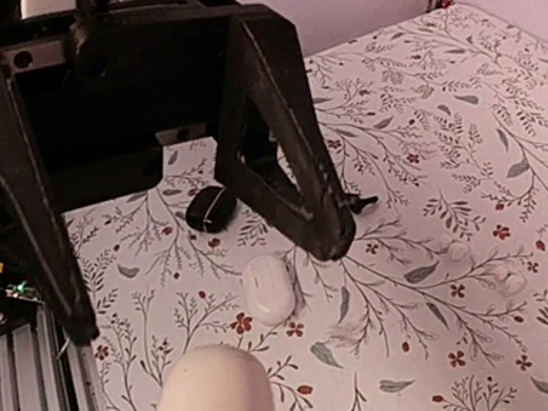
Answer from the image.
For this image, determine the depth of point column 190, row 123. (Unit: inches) ~7.0 inches.
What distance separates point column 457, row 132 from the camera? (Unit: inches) ~20.5 inches.
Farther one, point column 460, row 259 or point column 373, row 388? Point column 460, row 259.
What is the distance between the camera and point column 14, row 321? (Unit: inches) ~16.8 inches.
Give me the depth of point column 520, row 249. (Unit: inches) ~15.8 inches.
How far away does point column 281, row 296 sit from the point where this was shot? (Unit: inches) ~15.3 inches.
